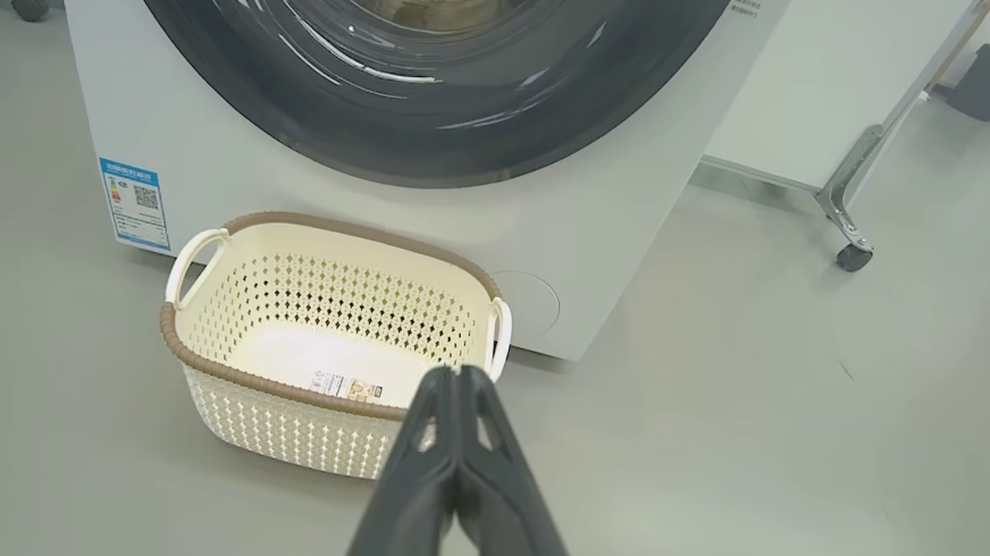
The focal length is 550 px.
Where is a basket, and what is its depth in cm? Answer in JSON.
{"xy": [328, 305], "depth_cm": 62.7}
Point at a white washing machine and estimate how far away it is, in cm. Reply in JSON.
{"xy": [444, 75], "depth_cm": 47.0}
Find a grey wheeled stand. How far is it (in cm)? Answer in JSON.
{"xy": [31, 7], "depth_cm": 108.7}
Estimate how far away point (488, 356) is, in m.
0.506
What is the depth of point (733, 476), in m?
0.633
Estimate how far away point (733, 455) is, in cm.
65.7
